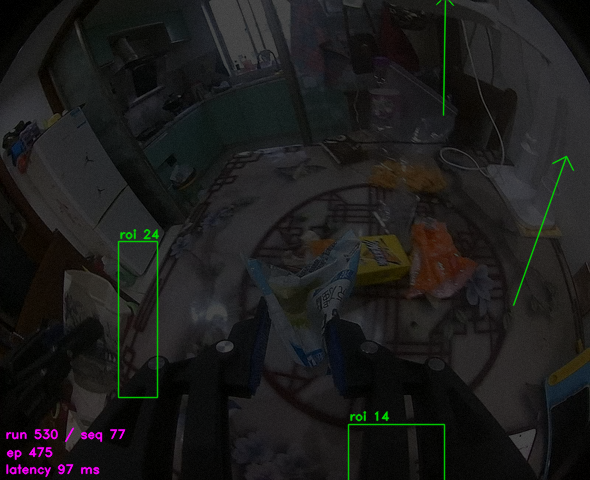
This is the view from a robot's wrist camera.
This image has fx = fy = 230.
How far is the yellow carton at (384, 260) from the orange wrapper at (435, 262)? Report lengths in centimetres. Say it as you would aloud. eight centimetres
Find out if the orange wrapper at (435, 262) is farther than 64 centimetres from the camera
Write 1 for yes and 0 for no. 0
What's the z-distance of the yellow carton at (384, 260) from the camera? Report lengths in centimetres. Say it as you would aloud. twenty-seven centimetres
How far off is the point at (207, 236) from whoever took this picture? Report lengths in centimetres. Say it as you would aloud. forty-six centimetres
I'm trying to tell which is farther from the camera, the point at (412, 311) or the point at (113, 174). the point at (113, 174)
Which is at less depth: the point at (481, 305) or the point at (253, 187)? the point at (481, 305)
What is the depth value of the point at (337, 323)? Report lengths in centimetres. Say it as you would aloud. ten centimetres
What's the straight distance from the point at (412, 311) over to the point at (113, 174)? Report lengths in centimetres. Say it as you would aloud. one hundred ninety-six centimetres
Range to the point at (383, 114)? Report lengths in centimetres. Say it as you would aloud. thirty-six centimetres
